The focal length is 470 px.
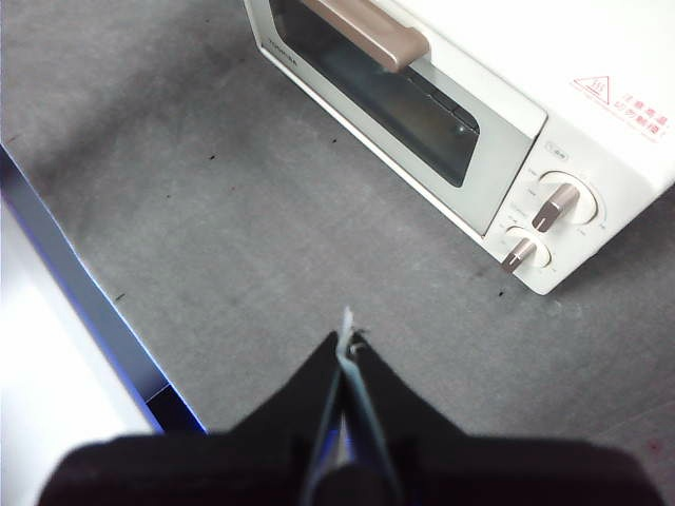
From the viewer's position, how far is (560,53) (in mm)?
239

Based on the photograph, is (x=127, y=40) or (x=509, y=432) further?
(x=127, y=40)

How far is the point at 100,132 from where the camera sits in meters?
0.486

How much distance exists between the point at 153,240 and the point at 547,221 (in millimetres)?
337

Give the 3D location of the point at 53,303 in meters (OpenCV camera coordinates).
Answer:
(-0.260, 0.046, 0.425)

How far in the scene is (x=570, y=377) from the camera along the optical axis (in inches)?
14.96

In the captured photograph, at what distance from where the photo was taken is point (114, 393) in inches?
15.47

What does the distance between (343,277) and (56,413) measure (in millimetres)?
259

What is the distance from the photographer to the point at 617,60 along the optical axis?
23.5 centimetres

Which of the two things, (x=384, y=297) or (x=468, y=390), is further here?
(x=384, y=297)

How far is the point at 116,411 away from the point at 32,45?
0.425 meters

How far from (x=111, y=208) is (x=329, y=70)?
0.794ft

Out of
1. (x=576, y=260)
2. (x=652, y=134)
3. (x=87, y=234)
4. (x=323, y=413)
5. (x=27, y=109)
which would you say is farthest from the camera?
(x=27, y=109)

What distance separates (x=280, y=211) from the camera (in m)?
0.445

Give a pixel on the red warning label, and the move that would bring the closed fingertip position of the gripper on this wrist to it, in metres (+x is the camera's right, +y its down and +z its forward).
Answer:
[620,104], offset (0.130, -0.095, 0.093)

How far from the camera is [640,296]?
402 mm

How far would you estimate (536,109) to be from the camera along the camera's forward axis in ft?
0.790

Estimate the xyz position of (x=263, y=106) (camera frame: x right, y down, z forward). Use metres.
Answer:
(-0.085, -0.149, 0.490)

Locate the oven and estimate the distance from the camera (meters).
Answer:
(443,94), 0.305 meters
